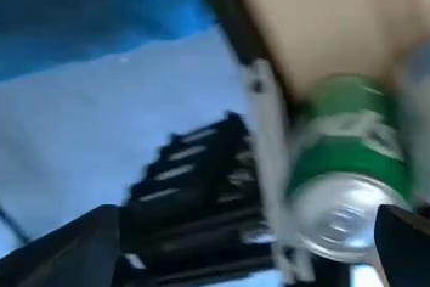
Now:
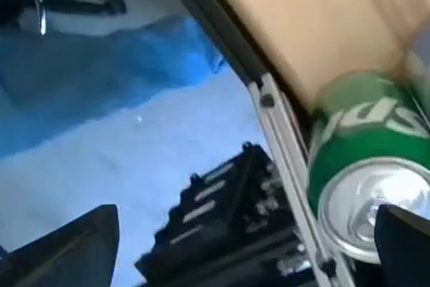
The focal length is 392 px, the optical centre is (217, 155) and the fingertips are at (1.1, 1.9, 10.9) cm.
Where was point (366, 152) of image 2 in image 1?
[342, 165]
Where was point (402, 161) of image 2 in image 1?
[372, 180]
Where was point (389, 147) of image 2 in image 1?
[363, 165]
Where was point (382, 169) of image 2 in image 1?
[353, 183]
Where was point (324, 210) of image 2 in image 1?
[297, 208]
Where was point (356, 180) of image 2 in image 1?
[330, 188]
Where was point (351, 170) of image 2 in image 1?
[327, 179]
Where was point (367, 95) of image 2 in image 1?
[354, 105]
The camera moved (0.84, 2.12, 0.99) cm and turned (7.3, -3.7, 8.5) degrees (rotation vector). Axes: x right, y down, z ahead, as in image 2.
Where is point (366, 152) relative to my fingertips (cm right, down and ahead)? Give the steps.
Same point in image 1: (342, 165)
Lens distortion: small
Without the rotation = (342, 165) rotated by (-7.3, 3.7, -8.5) degrees = (376, 195)
Parallax in y = 195 − 152 = 43 px
Pixels from centre = 195 − 155 = 40 px
Depth = (focal length × move down − pixels from centre × move ahead) ÷ parallax = (392 × 2.12 − 40 × 0.99) ÷ 43 = (831.04 − 39.6) ÷ 43 = 791.44 ÷ 43 = 18.4 cm
Right of the camera = (x − centre x) × depth ÷ focal length = (366 − 217) × 18.4 ÷ 392 = 7.0 cm
Down from the camera = (y − centre y) × depth ÷ focal length = (152 − 155) × 18.4 ÷ 392 = -0.1 cm
Offset = (right, down, depth) − fingertips = (7.0, -0.1, 18.4) − (1.1, 1.9, 10.9) = (5.9, -2.0, 7.5) cm
Would the fingertips close on that exact spot? no
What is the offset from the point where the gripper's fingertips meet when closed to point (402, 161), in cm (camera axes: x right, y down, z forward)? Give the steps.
Same point in image 1: (372, 180)
Lens distortion: small
Without the rotation = (372, 180) rotated by (-7.3, 3.7, -8.5) degrees = (410, 206)
Parallax in y = 206 − 161 = 45 px
Pixels from centre = 206 − 155 = 51 px
Depth = (focal length × move down − pixels from centre × move ahead) ÷ parallax = (392 × 2.12 − 51 × 0.99) ÷ 45 = (831.04 − 50.49) ÷ 45 = 780.55 ÷ 45 = 17.3 cm
Right of the camera = (x − centre x) × depth ÷ focal length = (402 − 217) × 17.3 ÷ 392 = 8.2 cm
Down from the camera = (y − centre y) × depth ÷ focal length = (161 − 155) × 17.3 ÷ 392 = 0.3 cm
Offset = (right, down, depth) − fingertips = (8.2, 0.3, 17.3) − (1.1, 1.9, 10.9) = (7.1, -1.6, 6.4) cm
Would the fingertips close on that exact spot? no
